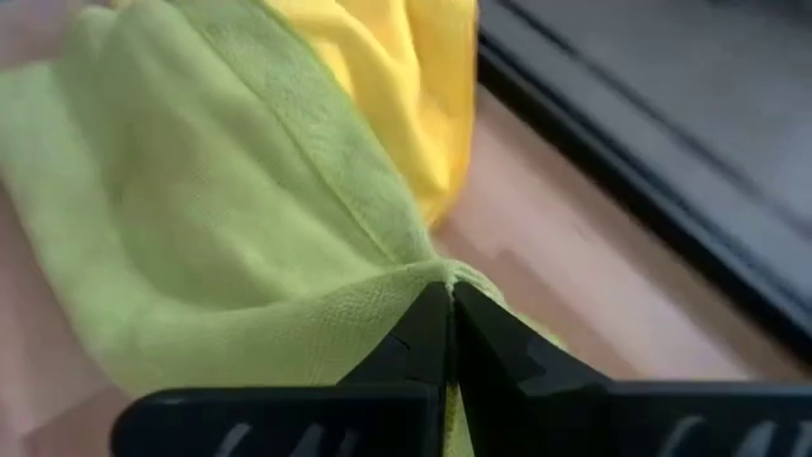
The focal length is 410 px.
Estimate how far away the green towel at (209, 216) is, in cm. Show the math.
Actual size ≈ 14.6 cm
Edge pixels: (71, 321), (353, 107)
Size in the image = √((353 − 71)² + (321 − 107)²) = 354 px
Depth = focal length × actual size / size in the image = 410 × 14.6 / 354 = 16.9 cm
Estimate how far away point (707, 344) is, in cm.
19.8
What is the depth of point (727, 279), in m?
0.218
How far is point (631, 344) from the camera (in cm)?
19.4
